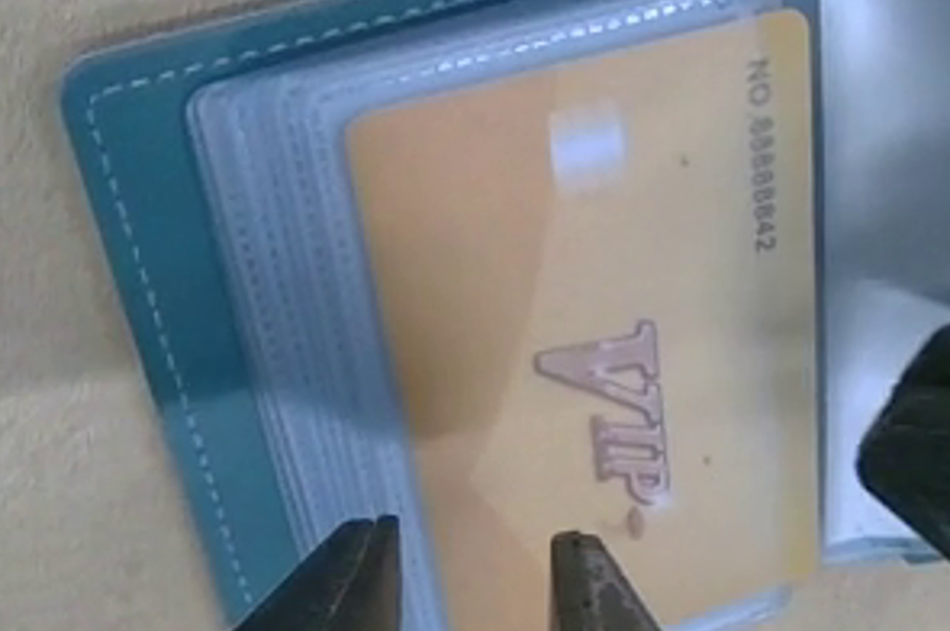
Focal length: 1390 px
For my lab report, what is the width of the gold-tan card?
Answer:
54 mm.
